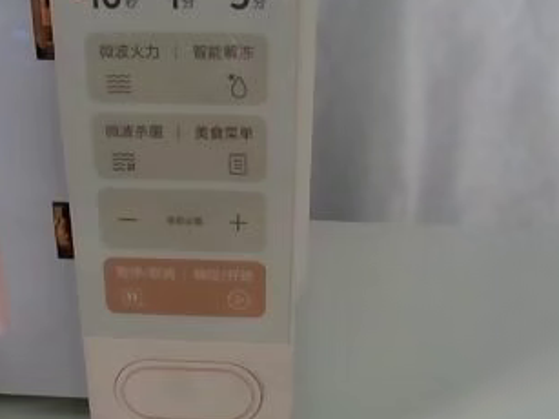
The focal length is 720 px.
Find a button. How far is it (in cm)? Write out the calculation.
Location: (177, 390)
Edges: (115, 389), (260, 394)
Apparent size = sqrt((260 - 115)^2 + (394 - 389)^2) = 145 px
Actual size ≈ 5.7 cm
Distance = focal length * actual size / apparent size = 720 * 5.7 / 145 = 28.3 cm
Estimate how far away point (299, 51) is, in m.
0.22
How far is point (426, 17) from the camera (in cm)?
55.9
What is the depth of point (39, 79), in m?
0.23
